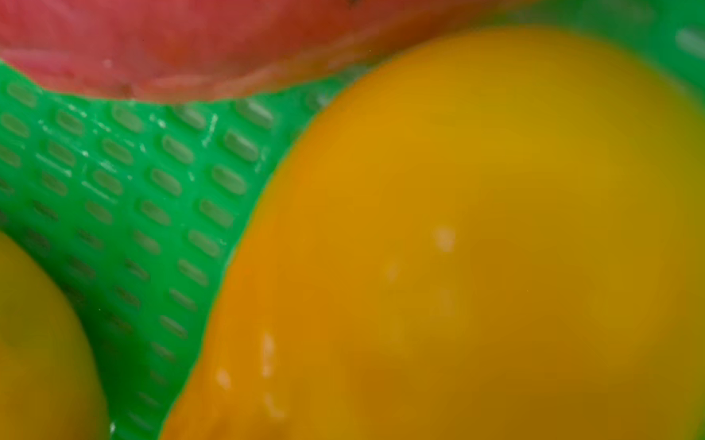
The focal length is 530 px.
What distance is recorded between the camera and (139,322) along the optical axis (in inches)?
4.66

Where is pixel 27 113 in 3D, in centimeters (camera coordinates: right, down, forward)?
(-6.9, -2.1, 11.1)

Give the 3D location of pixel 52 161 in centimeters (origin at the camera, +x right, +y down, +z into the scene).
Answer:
(-6.5, -1.2, 11.3)

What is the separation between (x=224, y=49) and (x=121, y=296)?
0.08 metres

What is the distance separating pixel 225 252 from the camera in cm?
10.8

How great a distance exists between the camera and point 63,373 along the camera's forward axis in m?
0.10

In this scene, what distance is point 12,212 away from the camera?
11.9 centimetres

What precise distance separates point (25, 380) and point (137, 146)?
0.145 feet

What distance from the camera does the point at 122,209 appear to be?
112 millimetres

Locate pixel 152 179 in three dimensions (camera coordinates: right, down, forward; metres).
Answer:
(-0.041, -0.008, 0.108)

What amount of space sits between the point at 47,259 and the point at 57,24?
0.08 m

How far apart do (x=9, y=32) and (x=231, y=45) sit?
0.03 metres

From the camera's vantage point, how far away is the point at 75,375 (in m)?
0.10

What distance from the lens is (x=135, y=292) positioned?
0.383 feet

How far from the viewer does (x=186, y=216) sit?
0.11 metres

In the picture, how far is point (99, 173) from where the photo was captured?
111 mm

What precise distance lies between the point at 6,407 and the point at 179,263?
38 millimetres
